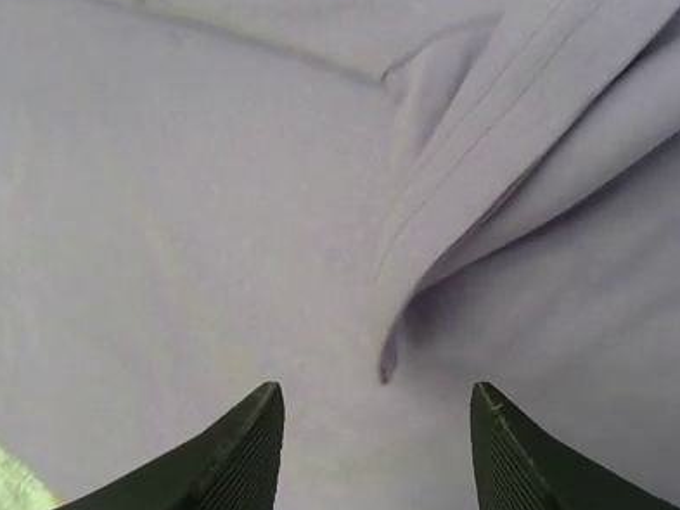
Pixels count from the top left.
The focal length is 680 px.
What's the fingertip-to-target distance if the target is the cloth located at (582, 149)? I need it in centimetres. Round it.
7 cm
